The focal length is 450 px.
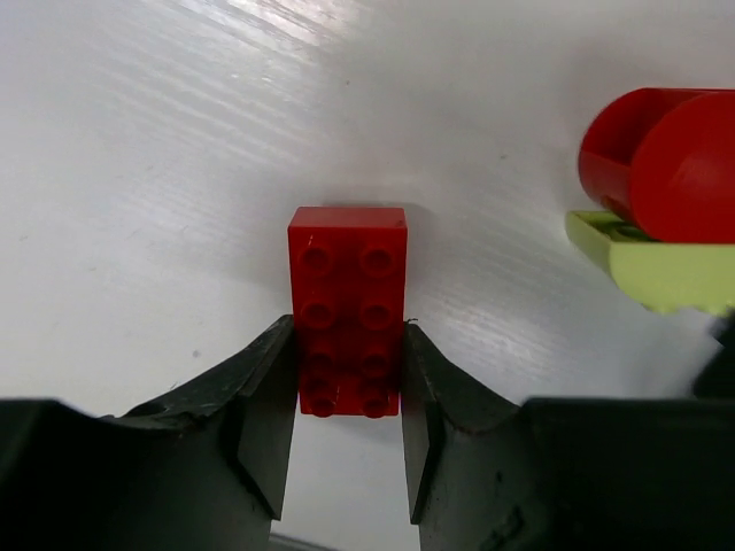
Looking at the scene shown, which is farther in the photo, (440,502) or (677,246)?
(677,246)

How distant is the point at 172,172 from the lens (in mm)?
145

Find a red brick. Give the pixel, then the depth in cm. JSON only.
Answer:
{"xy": [347, 287], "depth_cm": 12.7}

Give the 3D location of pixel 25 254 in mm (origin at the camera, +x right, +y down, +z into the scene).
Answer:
(-120, -9, 157)

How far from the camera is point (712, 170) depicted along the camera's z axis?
0.112m

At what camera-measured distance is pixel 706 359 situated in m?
0.174

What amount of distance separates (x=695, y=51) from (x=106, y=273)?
0.661 feet

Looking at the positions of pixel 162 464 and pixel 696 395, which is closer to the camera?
pixel 162 464

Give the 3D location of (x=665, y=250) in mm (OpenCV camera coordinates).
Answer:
(81, -8, 121)

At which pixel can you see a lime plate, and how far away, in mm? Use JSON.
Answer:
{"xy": [655, 270], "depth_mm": 124}

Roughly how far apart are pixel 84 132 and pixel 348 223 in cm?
9.1

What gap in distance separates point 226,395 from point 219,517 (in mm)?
20

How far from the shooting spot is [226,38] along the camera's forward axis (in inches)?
5.06

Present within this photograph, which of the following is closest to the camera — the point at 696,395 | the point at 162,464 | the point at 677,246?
the point at 162,464

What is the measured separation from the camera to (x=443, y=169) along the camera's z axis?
14.4cm

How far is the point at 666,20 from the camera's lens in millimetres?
126

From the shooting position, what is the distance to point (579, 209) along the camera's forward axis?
0.489 feet

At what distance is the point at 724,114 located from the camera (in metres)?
0.107

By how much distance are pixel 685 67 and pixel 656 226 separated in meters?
0.052
